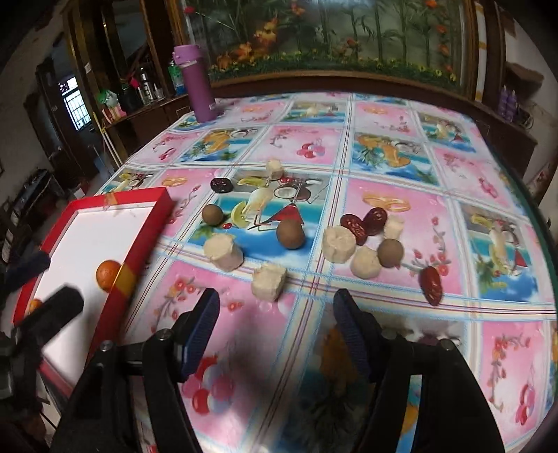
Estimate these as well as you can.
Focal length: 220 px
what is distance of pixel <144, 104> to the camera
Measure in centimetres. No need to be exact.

around 124 cm

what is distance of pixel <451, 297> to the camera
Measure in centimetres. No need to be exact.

around 13 cm

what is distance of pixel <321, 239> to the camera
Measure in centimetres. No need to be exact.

around 19 cm

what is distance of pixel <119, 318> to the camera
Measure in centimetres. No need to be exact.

around 15 cm

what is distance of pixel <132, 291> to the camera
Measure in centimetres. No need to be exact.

around 17 cm

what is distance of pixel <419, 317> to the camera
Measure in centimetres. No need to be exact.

around 13 cm

